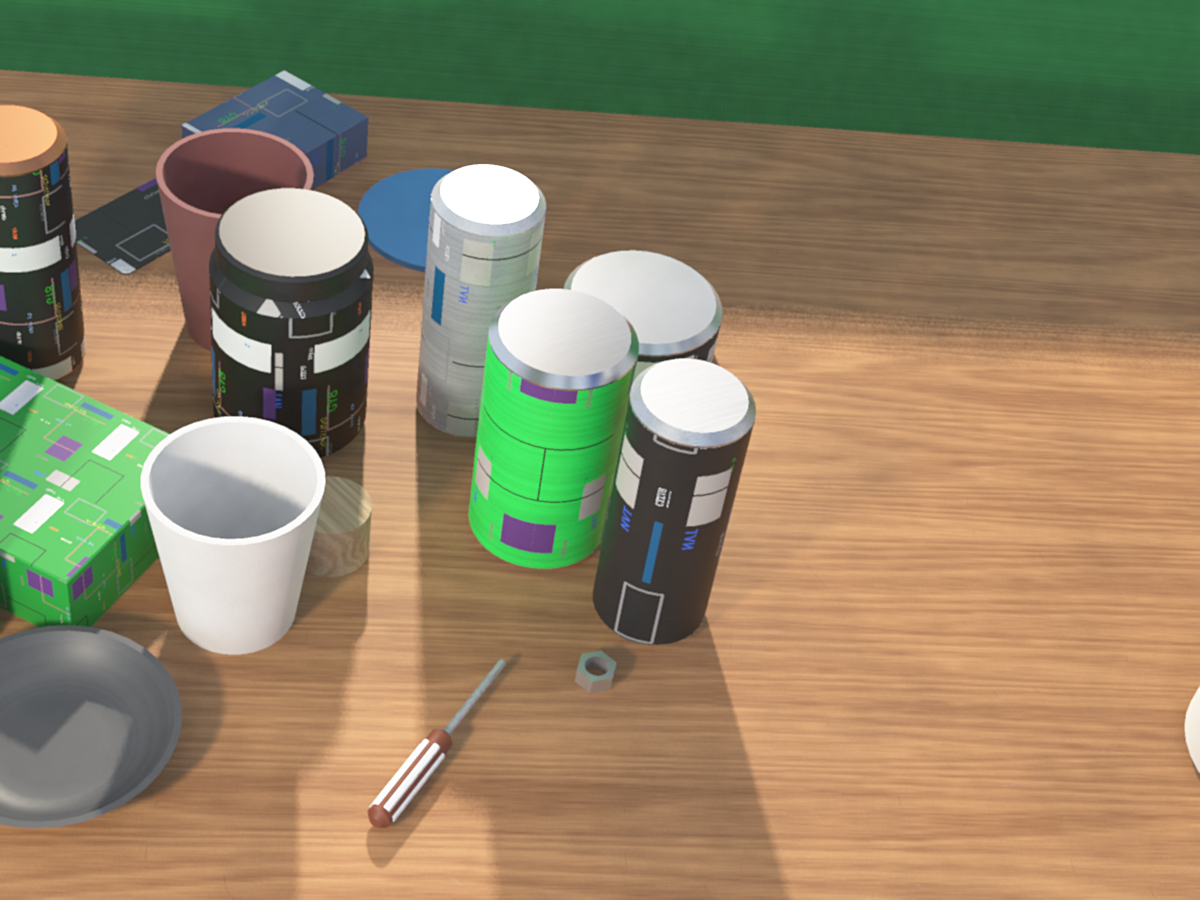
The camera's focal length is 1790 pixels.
Would you say the point at [573, 337] lies more than 600 millimeters from where the camera is? Write 1 for yes and 0 for no.
1

Give the depth of the bowl at [80, 724] relative to the camera. Answer in mm. A rough figure will do. Digits only.
743

how far away is the nut at [595, 663] from the camera in this shot
Answer in mm. A rough figure will do. Digits only.
802

